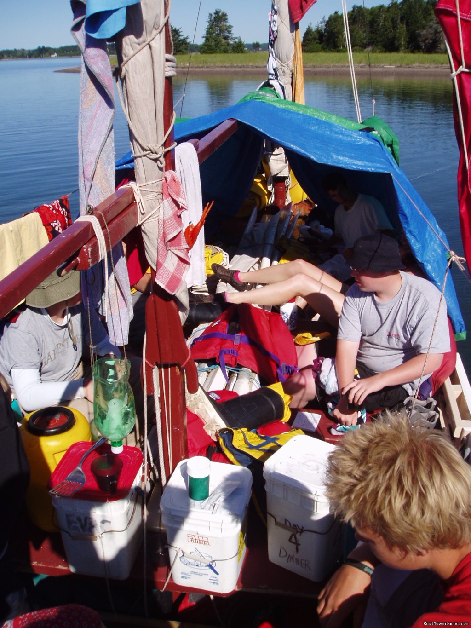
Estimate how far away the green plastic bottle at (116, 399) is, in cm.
205.7
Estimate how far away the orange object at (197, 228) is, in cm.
217.8
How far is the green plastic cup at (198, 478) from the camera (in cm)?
195.1
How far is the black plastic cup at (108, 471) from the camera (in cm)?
203.9
